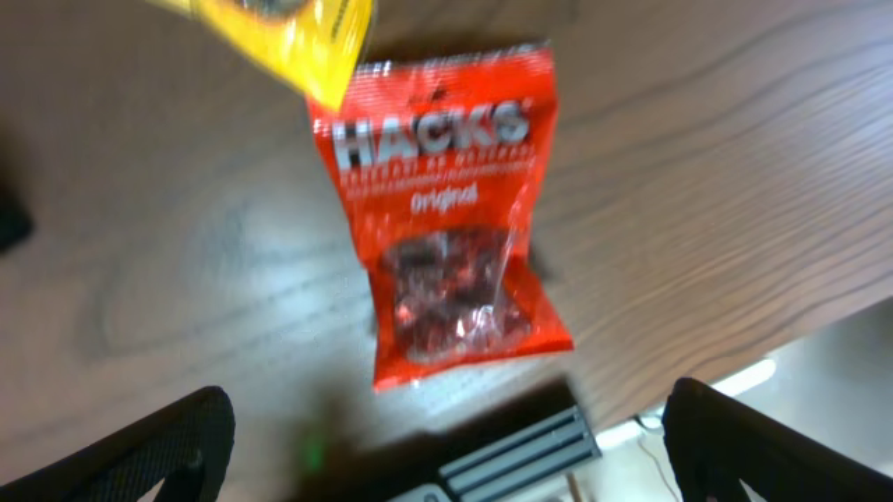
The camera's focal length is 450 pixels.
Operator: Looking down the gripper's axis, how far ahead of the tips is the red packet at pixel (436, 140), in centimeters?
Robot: 13.0
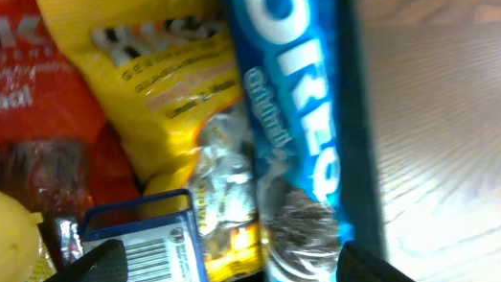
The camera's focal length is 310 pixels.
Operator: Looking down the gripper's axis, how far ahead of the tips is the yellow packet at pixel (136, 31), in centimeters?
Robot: 6.2
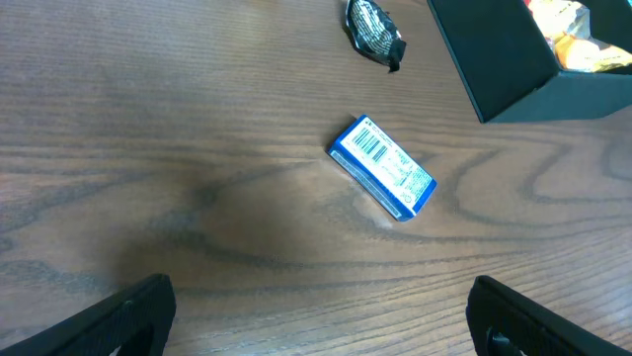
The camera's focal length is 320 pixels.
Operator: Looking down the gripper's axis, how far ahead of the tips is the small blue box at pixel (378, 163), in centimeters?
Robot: 13.7
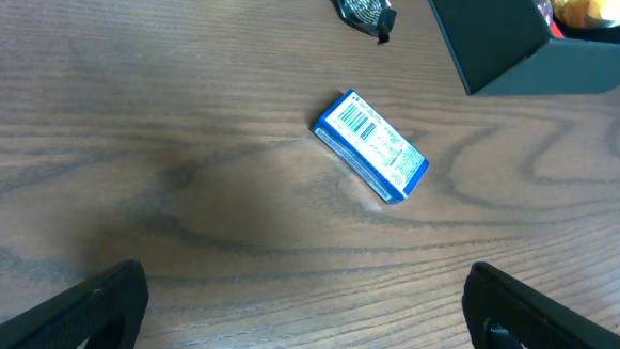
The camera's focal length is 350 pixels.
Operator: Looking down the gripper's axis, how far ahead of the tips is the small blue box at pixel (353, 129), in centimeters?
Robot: 14.1
